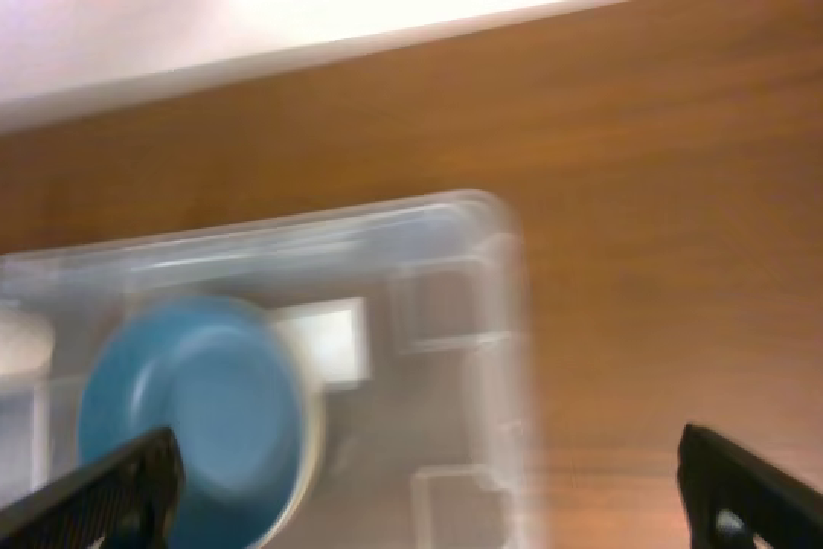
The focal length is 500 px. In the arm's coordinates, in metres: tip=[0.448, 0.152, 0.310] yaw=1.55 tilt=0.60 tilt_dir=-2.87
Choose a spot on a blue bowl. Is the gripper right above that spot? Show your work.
Blue bowl: at (195, 374)
Spot straight below the gripper: (496, 369)
Offset right in the image ≈ -0.262 m
Offset up in the image ≈ -0.007 m
Image right, in the arm's axes = (cos(yaw), sin(yaw)) = (cos(1.55), sin(1.55)) = (0.021, 1.000)
Image up, in the arm's axes = (-sin(yaw), cos(yaw)) = (-1.000, 0.021)
Move = offset right * image right + offset up * image up = -0.262 * (0.021, 1.000) + (-0.007) * (-1.000, 0.021) = (0.001, -0.262) m
Goal = tip + move = (0.448, 0.152) + (0.001, -0.262) = (0.449, -0.110) m
Length of the move = sqrt(0.001^2 + (-0.262)^2) = 0.262 m
Lined up (within 0.02 m)? 0.262 >= 0.02, so no
